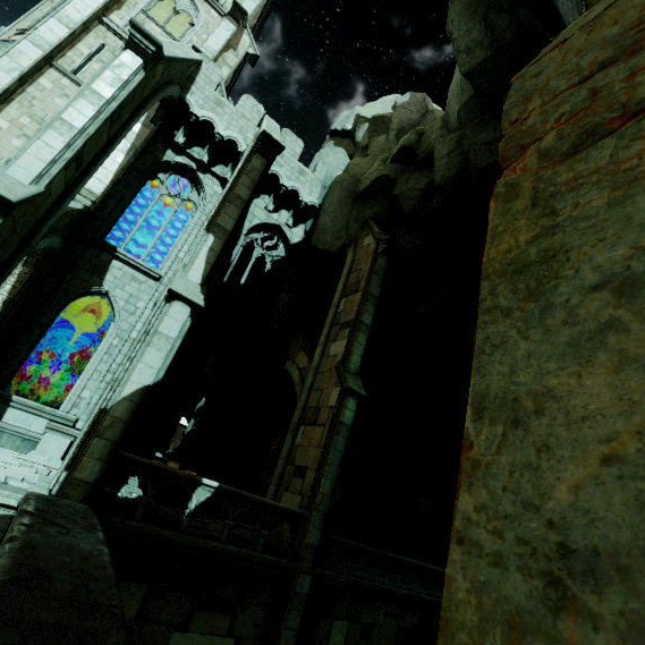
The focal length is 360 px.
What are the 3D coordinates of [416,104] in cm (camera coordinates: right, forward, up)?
(539, 2098, 1241)

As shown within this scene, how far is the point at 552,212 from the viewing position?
0.96 m

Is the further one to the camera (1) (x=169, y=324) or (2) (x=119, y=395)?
(1) (x=169, y=324)

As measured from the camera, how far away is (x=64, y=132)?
29.0 feet

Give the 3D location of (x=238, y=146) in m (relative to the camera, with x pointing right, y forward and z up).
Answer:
(-3.90, 17.07, 8.15)

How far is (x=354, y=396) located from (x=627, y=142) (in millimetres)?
11026

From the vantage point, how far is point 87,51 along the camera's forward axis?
1538 centimetres

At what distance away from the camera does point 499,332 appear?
2.97ft

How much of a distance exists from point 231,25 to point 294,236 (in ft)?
40.4

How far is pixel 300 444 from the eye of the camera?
1189 centimetres

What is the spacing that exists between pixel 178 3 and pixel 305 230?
507 inches

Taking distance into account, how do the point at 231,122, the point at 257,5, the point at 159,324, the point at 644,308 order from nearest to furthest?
1. the point at 644,308
2. the point at 159,324
3. the point at 231,122
4. the point at 257,5

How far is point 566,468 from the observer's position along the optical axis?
25.4 inches

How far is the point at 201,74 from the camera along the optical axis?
16.7 meters

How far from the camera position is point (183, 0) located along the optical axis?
18847 millimetres

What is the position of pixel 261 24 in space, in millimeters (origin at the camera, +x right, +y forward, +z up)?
(-4293, 25980, 20920)

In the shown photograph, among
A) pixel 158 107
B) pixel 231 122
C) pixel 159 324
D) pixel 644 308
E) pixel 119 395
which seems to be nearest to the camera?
pixel 644 308

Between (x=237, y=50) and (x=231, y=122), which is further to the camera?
(x=237, y=50)

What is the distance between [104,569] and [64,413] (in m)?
11.4

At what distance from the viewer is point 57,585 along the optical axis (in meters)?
2.27

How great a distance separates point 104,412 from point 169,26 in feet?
77.8

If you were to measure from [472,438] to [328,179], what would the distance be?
66.5 ft

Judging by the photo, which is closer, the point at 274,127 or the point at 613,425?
the point at 613,425
